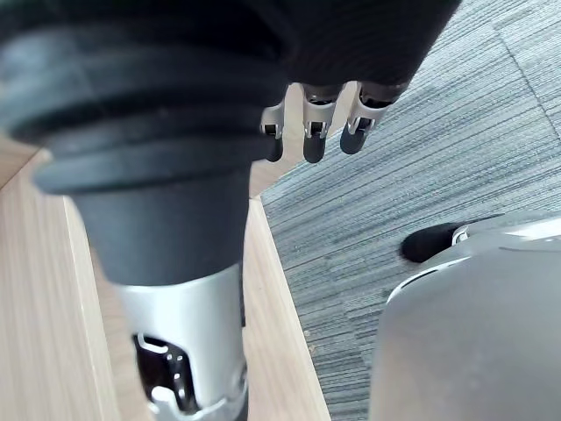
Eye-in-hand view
The camera is separated from the point at (60, 303) by 10 inches.
Looking through the camera, the point at (322, 239) is about 25 inches away.
The point at (387, 92) lies at roughly 4 inches from the camera.
By my estimate, the point at (380, 246) is 23 inches from the camera.
The direct distance between the point at (380, 246) and the point at (387, 92) works out to 21 inches.
From the lens, the point at (429, 96) is about 22 inches away.
The camera is separated from the point at (283, 346) by 23 inches.
